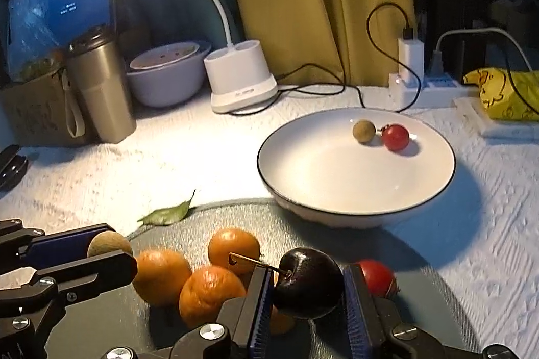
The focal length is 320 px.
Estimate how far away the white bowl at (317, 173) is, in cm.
27.6
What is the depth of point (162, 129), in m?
0.41
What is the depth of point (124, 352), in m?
0.07
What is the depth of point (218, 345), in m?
0.07
